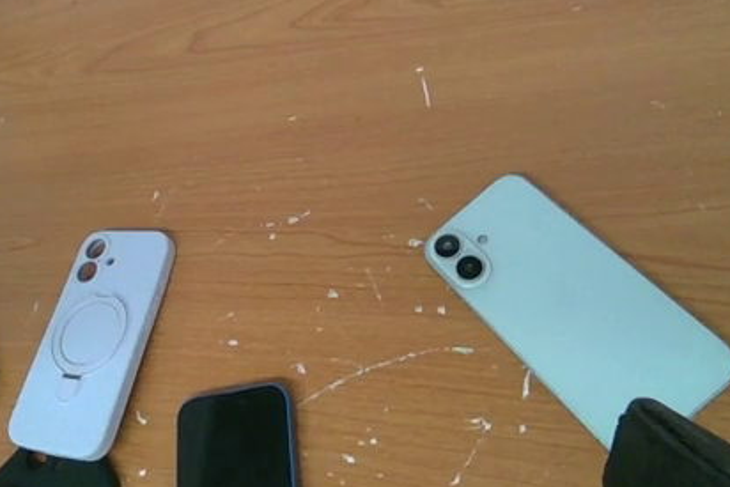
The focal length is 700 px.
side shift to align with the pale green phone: 14.8cm to the right
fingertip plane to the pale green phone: 20.3cm
